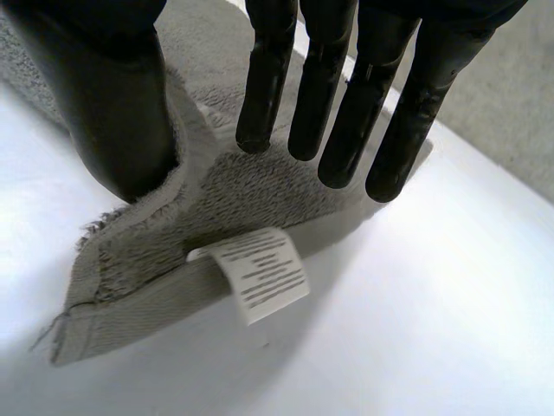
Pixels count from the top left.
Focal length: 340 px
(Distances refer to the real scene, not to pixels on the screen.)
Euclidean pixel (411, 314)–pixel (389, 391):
6.5 centimetres
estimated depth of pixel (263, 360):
19.6 centimetres
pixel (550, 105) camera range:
49.0 centimetres
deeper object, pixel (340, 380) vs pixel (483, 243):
pixel (483, 243)
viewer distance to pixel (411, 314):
25.7 centimetres
